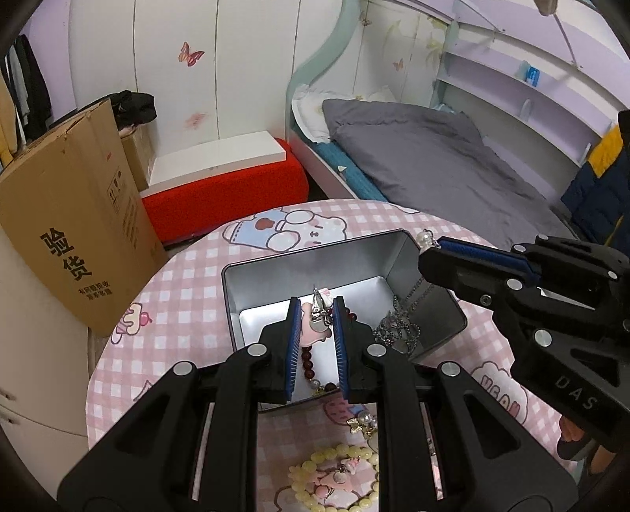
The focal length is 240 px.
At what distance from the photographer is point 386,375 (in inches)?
2.52

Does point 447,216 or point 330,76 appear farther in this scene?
point 330,76

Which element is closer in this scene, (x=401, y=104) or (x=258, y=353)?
(x=258, y=353)

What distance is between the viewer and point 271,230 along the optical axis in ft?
0.852

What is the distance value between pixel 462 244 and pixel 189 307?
0.211m

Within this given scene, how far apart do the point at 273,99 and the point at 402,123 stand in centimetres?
67.0

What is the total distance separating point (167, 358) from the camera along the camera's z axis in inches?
6.13

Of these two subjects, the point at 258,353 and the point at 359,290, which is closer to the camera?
the point at 258,353

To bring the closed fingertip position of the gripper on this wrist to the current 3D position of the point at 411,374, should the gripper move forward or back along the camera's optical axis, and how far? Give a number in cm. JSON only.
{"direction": "back", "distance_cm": 6.7}

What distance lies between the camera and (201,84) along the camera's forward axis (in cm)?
87.2

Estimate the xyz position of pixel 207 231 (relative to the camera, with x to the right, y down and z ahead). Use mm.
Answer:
(-511, -51, 1064)

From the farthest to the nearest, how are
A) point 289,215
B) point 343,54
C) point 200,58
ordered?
point 343,54 → point 200,58 → point 289,215

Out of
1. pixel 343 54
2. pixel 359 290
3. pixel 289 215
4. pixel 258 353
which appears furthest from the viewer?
pixel 343 54

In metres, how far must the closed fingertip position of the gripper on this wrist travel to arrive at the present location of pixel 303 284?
0.064

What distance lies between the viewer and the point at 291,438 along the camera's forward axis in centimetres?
12.9

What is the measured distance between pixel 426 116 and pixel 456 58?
71.3cm

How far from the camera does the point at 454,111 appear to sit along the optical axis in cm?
139.1

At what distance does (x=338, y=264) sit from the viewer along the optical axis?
189 millimetres

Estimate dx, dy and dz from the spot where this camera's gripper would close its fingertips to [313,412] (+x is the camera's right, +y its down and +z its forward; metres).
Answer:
(-0.002, 0.088, 0.014)

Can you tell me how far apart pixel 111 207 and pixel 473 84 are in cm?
197.1

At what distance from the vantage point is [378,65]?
114.4cm

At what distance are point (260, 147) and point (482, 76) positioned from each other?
4.845 ft

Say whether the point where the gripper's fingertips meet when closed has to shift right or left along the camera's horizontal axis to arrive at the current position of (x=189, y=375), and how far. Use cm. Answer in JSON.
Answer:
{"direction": "left", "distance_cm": 4.0}

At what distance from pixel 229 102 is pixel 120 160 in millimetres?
645

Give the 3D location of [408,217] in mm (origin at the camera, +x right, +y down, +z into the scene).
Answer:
(118, -31, 301)

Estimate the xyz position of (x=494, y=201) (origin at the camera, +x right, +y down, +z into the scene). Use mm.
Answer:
(658, -150, 721)

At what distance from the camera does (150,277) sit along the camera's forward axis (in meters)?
0.695
